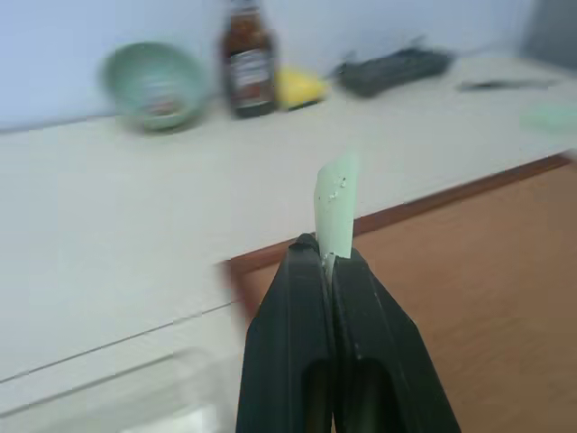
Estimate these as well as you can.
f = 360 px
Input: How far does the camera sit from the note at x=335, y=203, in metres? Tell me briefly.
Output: The distance between the lens and the note at x=335, y=203 is 0.091 metres.
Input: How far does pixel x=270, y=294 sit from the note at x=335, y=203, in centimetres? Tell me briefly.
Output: The vector from the note at x=335, y=203 to pixel x=270, y=294 has a length of 3.1 centimetres.
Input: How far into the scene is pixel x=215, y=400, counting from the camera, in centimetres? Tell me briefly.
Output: Seen from the camera, pixel x=215, y=400 lies at a depth of 20.8 centimetres.
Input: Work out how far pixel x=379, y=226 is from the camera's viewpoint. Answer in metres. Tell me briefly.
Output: Looking through the camera, pixel x=379, y=226 is about 0.321 metres away.
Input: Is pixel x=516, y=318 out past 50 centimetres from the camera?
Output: no
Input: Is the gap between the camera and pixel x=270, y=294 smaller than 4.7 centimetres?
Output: no
